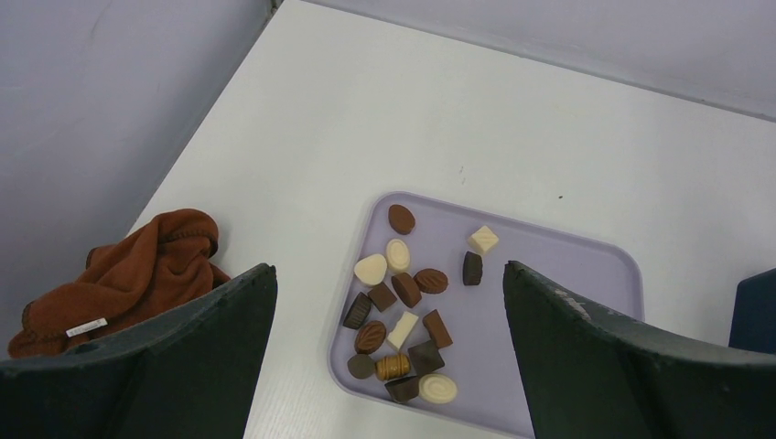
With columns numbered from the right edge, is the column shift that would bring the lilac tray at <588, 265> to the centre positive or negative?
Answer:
positive
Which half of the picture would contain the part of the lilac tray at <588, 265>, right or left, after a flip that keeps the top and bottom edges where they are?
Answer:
left
